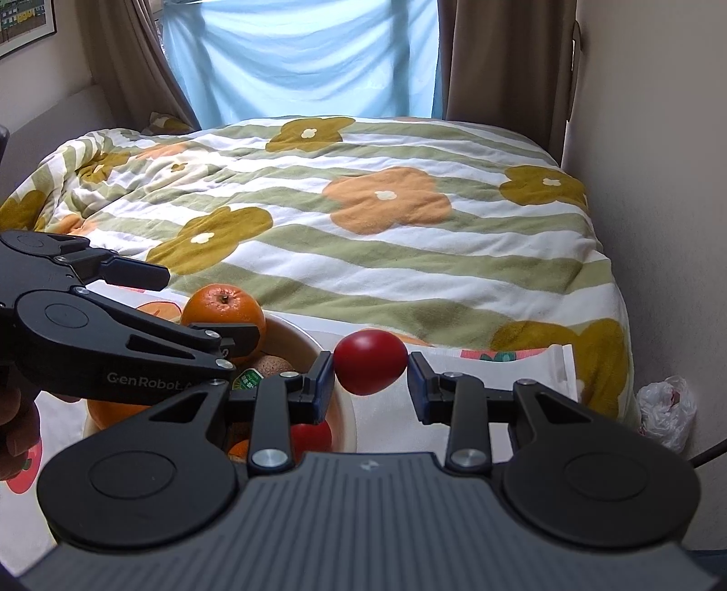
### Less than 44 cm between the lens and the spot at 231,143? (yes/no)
no

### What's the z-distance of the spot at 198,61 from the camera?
~122.2 cm

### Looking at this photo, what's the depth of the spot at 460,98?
~110.3 cm

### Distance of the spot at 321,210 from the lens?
~70.5 cm

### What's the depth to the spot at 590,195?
~88.8 cm

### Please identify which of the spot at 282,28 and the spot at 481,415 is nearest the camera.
the spot at 481,415

